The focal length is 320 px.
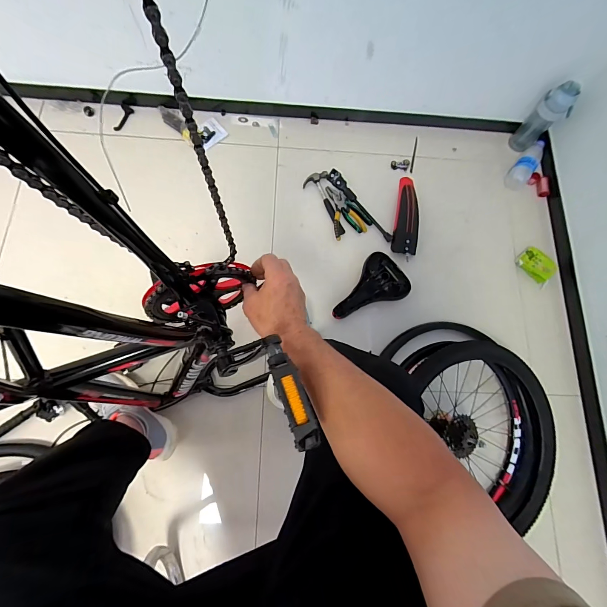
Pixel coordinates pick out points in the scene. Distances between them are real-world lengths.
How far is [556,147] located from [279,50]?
887 millimetres

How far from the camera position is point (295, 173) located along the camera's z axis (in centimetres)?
105.7

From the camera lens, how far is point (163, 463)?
2.877 feet

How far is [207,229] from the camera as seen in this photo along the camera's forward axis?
98.0 cm

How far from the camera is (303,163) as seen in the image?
3.496ft

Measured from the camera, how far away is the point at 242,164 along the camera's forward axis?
107.8 centimetres

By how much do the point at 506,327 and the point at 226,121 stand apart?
112.9 centimetres

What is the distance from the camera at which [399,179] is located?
1070 millimetres

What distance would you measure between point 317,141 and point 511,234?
69.7 cm

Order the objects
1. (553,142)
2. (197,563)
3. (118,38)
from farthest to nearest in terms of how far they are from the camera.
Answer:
(553,142), (118,38), (197,563)

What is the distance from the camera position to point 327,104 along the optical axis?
1044 millimetres

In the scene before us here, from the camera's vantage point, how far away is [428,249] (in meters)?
1.027

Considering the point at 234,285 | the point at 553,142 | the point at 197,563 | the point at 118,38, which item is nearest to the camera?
the point at 234,285

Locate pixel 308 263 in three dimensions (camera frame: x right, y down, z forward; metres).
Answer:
(0.016, -0.123, 1.003)

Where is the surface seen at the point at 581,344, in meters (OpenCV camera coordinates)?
(0.820, 0.121, 0.958)

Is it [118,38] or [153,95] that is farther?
[153,95]

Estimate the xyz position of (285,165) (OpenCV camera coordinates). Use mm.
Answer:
(-59, -454, 1067)

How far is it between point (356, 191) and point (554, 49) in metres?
0.608

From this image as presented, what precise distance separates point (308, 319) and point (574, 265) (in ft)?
2.679

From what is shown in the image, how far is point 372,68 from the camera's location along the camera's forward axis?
0.946 m

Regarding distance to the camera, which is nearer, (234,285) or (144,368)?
(234,285)

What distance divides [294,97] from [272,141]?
146 millimetres

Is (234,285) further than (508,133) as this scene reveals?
No
